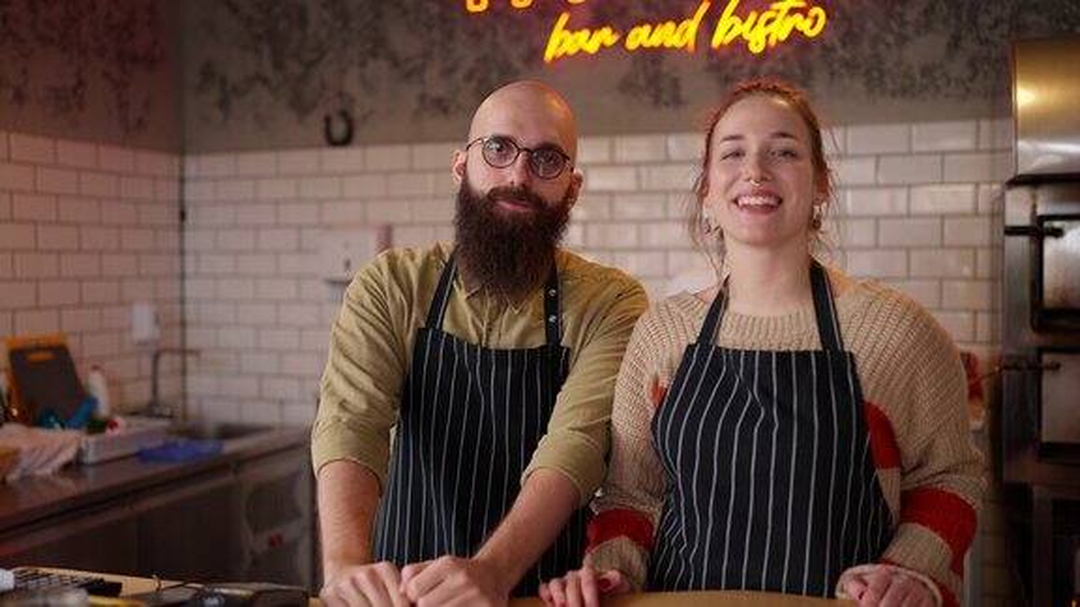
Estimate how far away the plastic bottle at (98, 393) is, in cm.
405.9
